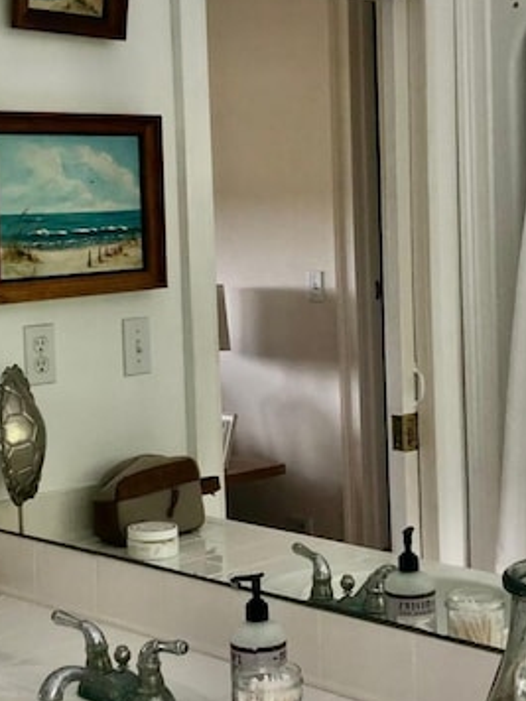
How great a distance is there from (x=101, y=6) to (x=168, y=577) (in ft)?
2.64

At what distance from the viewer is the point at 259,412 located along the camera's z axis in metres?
1.81

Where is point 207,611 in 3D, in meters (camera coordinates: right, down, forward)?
(-0.07, 0.34, 1.89)

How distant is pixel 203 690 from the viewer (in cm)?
175

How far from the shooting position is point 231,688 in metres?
1.64

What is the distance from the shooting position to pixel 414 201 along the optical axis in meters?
1.60

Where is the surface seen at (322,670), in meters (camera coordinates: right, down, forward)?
(0.07, 0.39, 1.74)

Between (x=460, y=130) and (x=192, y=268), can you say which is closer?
(x=460, y=130)

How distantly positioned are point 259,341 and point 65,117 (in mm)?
510

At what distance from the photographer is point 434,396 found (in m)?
1.61

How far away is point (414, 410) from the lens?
1.63 m

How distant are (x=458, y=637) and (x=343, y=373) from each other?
0.33 meters

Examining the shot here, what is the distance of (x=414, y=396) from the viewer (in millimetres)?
1631

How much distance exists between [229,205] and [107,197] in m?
0.26

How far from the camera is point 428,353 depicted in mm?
1614

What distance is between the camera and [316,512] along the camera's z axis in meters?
1.75

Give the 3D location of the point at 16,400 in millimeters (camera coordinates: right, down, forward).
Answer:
(-380, 77, 2175)

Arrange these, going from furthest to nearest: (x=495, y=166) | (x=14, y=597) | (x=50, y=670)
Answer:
(x=14, y=597) > (x=50, y=670) > (x=495, y=166)

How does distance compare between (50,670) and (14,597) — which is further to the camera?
(14,597)

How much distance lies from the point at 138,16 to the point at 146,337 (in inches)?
17.4

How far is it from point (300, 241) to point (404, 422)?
262mm

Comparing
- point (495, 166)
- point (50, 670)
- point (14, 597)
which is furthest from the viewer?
point (14, 597)

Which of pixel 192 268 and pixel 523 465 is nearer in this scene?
pixel 523 465
